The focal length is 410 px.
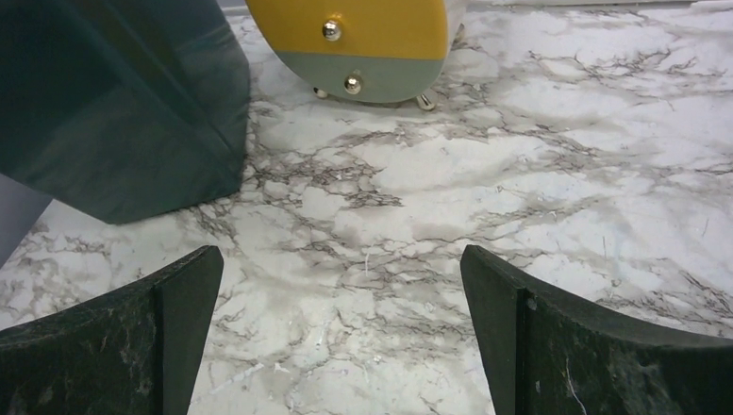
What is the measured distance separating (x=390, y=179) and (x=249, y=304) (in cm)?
20.9

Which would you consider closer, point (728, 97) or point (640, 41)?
point (728, 97)

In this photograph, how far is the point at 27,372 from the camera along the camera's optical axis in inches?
2.38

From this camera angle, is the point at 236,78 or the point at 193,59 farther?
the point at 236,78

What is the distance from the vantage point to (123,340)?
0.085 meters

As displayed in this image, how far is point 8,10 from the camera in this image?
277mm

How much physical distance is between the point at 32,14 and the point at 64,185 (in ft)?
0.766

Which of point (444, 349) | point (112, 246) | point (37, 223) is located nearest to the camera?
point (444, 349)

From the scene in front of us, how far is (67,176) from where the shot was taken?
44.4cm

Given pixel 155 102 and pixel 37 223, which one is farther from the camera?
pixel 37 223

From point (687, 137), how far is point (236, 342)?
1.646ft

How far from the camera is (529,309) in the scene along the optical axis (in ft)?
0.310

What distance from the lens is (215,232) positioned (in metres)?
0.506

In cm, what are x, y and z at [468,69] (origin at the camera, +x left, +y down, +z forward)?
(-13.2, -17.9, 53.0)

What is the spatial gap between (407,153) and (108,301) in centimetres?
41.9

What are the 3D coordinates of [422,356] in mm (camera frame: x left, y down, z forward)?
(-50, 134, 371)

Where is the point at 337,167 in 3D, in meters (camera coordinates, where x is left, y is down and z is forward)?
(0.037, -0.050, 0.505)

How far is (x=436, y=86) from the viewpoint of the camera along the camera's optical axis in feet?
1.736

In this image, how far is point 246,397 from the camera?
39.2cm

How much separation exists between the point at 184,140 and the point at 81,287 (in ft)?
0.876

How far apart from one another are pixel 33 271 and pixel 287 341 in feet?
1.368

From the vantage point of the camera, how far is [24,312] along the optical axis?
20.68 inches

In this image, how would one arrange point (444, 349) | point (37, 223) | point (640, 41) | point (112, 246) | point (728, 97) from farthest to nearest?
1. point (37, 223)
2. point (112, 246)
3. point (640, 41)
4. point (728, 97)
5. point (444, 349)
